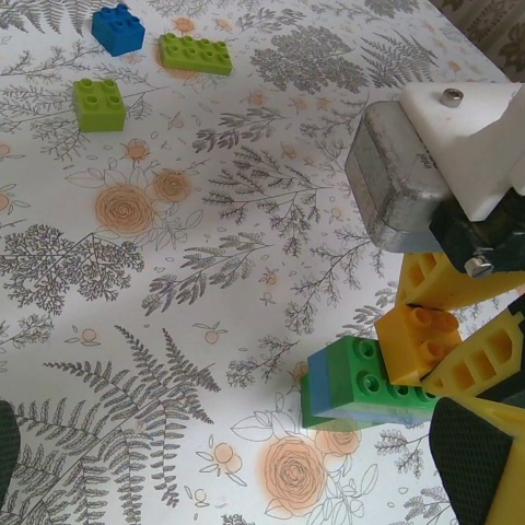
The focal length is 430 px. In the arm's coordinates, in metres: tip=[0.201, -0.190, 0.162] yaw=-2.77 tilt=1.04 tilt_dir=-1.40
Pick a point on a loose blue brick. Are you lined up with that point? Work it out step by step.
Loose blue brick: at (118, 27)
Where the gripper would land if it went straight down: (129, 478)
Offset right in the image ≈ -0.044 m
Offset up in the image ≈ 0.322 m
Image right, in the arm's axes = (cos(yaw), sin(yaw)) = (cos(-2.77), sin(-2.77)) = (-0.932, -0.363)
Image up, in the arm's axes = (-sin(yaw), cos(yaw)) = (0.363, -0.932)
Move = offset right × image right + offset up × image up = -0.044 × (-0.932, -0.363) + 0.322 × (0.363, -0.932) = (0.158, -0.284) m
New position = tip + move = (0.201, -0.190) + (0.158, -0.284) = (0.359, -0.474) m
Length of the move = √(0.158² + (-0.284)²) = 0.325 m
Lined up (within 0.02 m)? 0.325 ≥ 0.02, so no
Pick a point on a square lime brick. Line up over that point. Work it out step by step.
Square lime brick: at (100, 104)
Where the gripper would land if it went straight down: (129, 478)
Offset right in the image ≈ -0.047 m
Offset up in the image ≈ 0.235 m
Image right, in the arm's axes = (cos(yaw), sin(yaw)) = (cos(-2.77), sin(-2.77)) = (-0.932, -0.363)
Image up, in the arm's axes = (-sin(yaw), cos(yaw)) = (0.363, -0.932)
Move = offset right × image right + offset up × image up = -0.047 × (-0.932, -0.363) + 0.235 × (0.363, -0.932) = (0.129, -0.202) m
New position = tip + move = (0.201, -0.190) + (0.129, -0.202) = (0.330, -0.392) m
Length of the move = √(0.129² + (-0.202)²) = 0.240 m
Lined up before the move (within 0.02 m)? 0.240 ≥ 0.02, so no
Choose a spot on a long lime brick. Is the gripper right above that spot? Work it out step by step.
Long lime brick: at (195, 51)
Where the gripper would land if it went straight down: (129, 478)
Offset right in the image ≈ 0.022 m
Offset up in the image ≈ 0.334 m
Image right, in the arm's axes = (cos(yaw), sin(yaw)) = (cos(-2.77), sin(-2.77)) = (-0.932, -0.363)
Image up, in the arm's axes = (-sin(yaw), cos(yaw)) = (0.363, -0.932)
Move = offset right × image right + offset up × image up = 0.022 × (-0.932, -0.363) + 0.334 × (0.363, -0.932) = (0.101, -0.319) m
New position = tip + move = (0.201, -0.190) + (0.101, -0.319) = (0.302, -0.509) m
Length of the move = √(0.101² + (-0.319)²) = 0.335 m
Lined up (within 0.02 m)? 0.335 ≥ 0.02, so no
